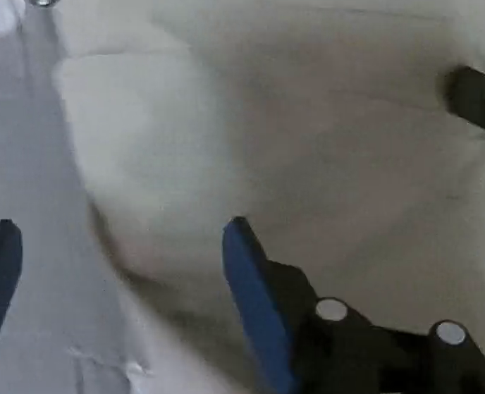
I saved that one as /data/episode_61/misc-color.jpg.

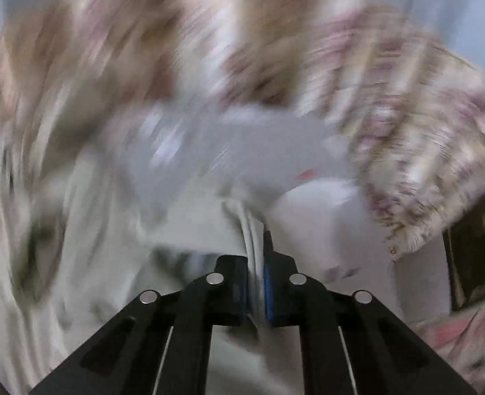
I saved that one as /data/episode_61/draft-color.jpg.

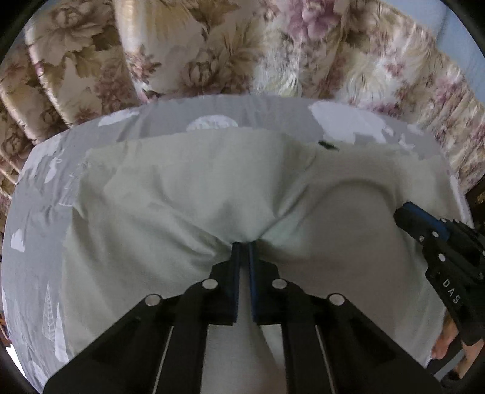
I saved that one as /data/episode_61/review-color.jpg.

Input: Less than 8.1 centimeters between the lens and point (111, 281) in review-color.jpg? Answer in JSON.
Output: {"answer": false}
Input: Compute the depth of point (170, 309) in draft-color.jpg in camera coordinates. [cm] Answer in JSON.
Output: {"answer_cm": 6.9}
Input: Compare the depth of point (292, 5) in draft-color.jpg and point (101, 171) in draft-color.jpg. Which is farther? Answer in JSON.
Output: {"answer": "point (292, 5) in draft-color.jpg"}
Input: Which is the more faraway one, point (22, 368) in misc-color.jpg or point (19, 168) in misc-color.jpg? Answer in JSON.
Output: {"answer": "point (19, 168) in misc-color.jpg"}
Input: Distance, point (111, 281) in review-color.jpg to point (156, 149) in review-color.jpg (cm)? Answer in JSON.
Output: {"answer_cm": 11.5}
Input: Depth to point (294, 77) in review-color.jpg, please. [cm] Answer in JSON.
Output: {"answer_cm": 27.9}
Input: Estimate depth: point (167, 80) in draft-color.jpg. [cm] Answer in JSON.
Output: {"answer_cm": 39.5}
